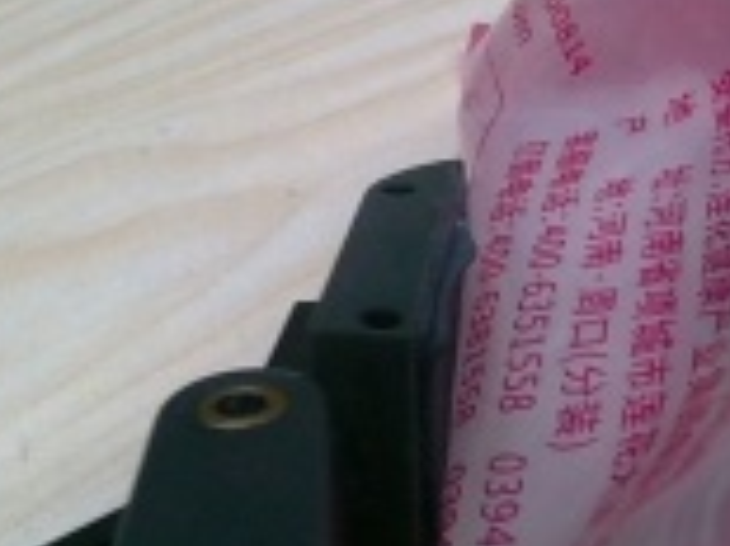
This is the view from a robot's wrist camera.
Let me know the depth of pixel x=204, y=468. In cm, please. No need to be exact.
7 centimetres

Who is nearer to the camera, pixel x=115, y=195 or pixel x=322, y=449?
pixel x=322, y=449

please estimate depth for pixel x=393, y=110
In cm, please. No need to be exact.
20 centimetres

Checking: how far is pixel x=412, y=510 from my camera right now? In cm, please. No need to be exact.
8 centimetres

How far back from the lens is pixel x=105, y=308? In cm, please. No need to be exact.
17 centimetres

